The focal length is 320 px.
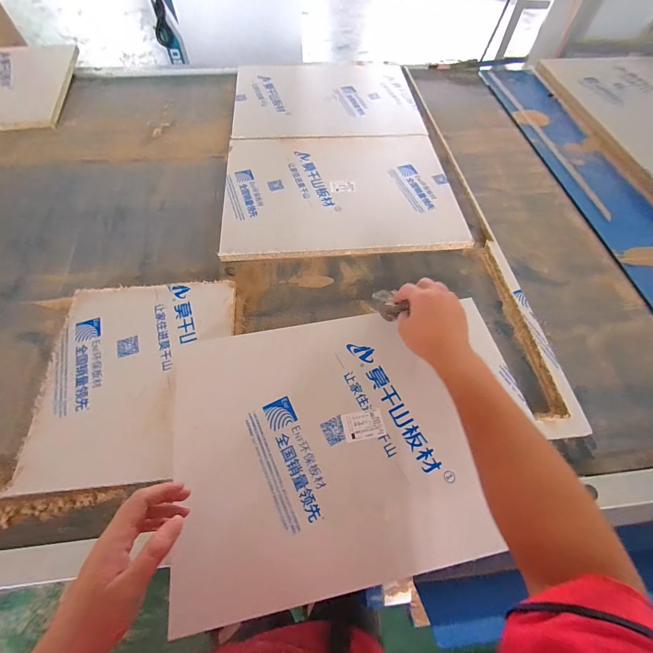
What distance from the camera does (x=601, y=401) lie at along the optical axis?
54.4 cm

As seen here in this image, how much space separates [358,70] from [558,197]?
30.31 inches

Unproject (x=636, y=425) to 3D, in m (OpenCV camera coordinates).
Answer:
(0.511, 0.163, 0.526)

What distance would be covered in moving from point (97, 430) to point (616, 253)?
3.472 ft

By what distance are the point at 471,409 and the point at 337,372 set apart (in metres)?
0.210

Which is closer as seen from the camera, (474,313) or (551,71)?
(474,313)

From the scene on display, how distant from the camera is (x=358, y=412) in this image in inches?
18.76

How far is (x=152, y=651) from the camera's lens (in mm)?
1057

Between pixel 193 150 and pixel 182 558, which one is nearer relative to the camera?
pixel 182 558

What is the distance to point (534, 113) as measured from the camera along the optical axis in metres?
1.001

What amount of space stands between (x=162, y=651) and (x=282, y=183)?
4.955 ft

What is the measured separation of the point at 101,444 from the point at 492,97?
1397mm

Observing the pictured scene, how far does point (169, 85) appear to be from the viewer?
39.84 inches

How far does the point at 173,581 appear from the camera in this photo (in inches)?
14.68

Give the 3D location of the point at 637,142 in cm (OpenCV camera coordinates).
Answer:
(90.9, -53.8, 93.4)

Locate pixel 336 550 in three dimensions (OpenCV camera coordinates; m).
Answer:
(0.012, 0.272, 0.388)

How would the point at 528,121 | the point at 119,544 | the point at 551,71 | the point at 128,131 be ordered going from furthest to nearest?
the point at 551,71 > the point at 528,121 > the point at 128,131 > the point at 119,544

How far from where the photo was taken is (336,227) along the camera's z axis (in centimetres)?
71.3

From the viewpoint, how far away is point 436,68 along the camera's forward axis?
113.8cm

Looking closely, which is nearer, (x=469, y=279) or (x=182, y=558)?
(x=182, y=558)

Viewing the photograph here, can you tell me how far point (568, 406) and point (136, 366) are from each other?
2.301ft

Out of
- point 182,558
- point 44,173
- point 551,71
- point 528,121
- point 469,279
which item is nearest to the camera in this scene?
point 182,558

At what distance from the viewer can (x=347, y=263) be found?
668mm
